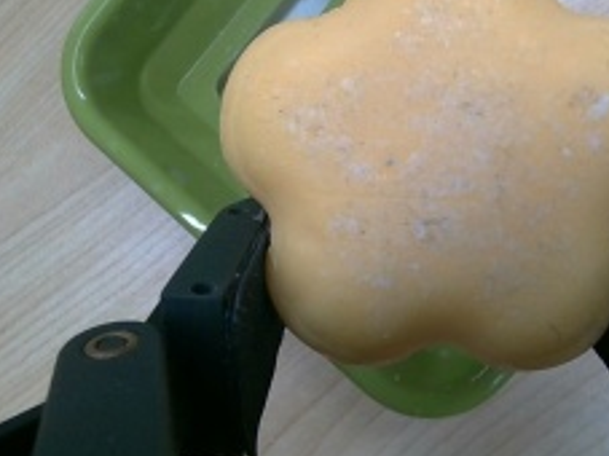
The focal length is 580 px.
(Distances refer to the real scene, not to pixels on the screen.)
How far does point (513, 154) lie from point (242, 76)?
35 millimetres

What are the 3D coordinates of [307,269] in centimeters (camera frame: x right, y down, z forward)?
(0.1, 0.5, 7.6)

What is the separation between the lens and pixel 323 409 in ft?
0.56

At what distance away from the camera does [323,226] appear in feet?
0.24

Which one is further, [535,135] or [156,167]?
[156,167]

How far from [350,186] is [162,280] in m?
0.12

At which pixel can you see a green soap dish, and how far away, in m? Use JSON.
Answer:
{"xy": [170, 46], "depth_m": 0.149}

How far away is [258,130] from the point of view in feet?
0.24

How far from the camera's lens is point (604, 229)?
0.07 m

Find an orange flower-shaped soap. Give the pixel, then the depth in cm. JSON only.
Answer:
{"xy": [452, 135], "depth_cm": 7.0}

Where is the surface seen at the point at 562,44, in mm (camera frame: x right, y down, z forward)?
(31, -22, 67)

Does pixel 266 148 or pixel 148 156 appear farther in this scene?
pixel 148 156

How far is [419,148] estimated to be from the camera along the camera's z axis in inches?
2.77

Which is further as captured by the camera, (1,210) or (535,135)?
(1,210)

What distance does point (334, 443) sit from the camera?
170 mm

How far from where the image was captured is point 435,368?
0.435 ft

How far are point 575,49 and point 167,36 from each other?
0.348 feet

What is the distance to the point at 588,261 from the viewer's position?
0.234 feet

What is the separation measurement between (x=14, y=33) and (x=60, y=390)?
0.15 metres
